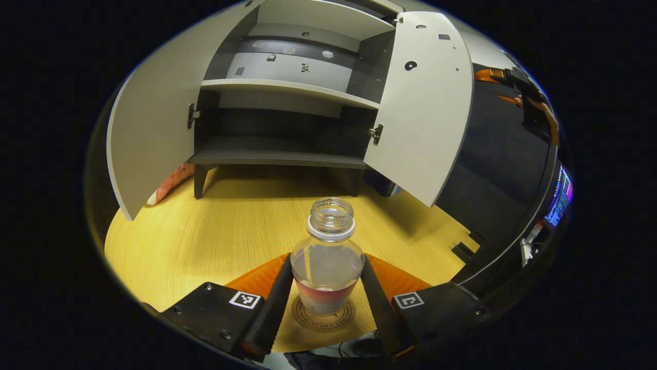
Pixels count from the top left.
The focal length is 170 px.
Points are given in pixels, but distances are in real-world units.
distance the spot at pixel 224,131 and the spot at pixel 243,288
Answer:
585 mm
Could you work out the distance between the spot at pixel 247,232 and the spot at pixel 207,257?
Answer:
102 mm
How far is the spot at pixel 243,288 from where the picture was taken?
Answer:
79 mm
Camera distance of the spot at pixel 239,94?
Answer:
419 mm
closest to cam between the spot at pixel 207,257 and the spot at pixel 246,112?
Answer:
The spot at pixel 207,257
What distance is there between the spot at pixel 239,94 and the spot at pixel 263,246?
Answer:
540 mm
